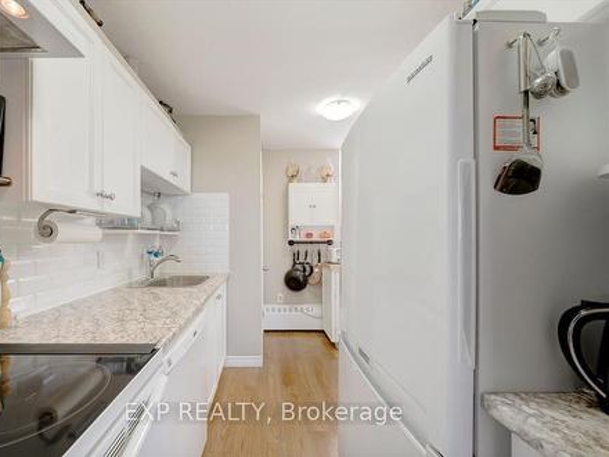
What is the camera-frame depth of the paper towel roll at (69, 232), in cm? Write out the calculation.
Opposite edges: (36, 231), (102, 231)
Actual size across the line of sight ≈ 24.8 cm
Size in pixels = 102 - 36 = 66 px
Focal length ≈ 320 px
Distance from the camera = focal length × actual size / size in pixels = 320 × 24.8 / 66 = 120.2 cm
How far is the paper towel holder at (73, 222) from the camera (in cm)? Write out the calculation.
Opposite edges: (35, 228), (102, 228)
Actual size across the line of sight ≈ 23.6 cm
Size in pixels = 102 - 35 = 67 px
Distance from the camera = focal length × actual size / size in pixels = 320 × 23.6 / 67 = 112.7 cm
